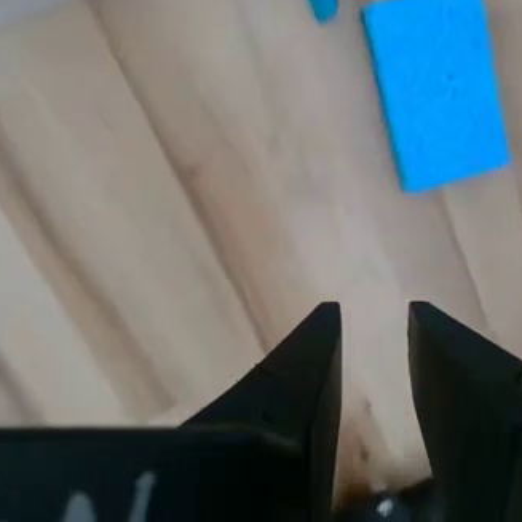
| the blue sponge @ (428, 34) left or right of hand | Right. |
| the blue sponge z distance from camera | 27 cm. |
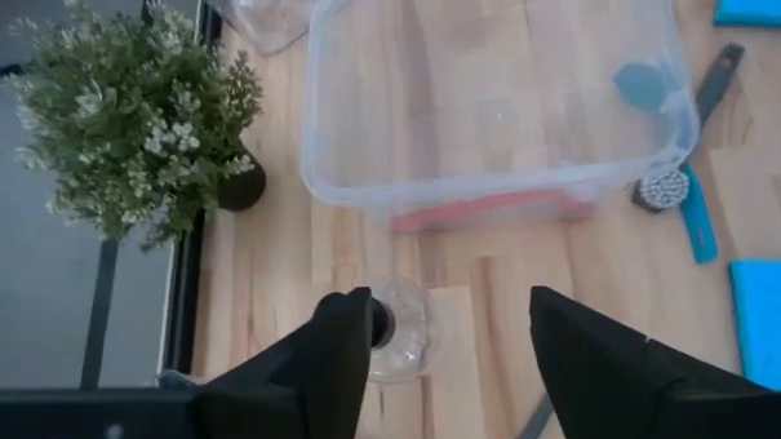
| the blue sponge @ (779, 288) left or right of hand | Right. |
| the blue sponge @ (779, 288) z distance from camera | 33 cm. |
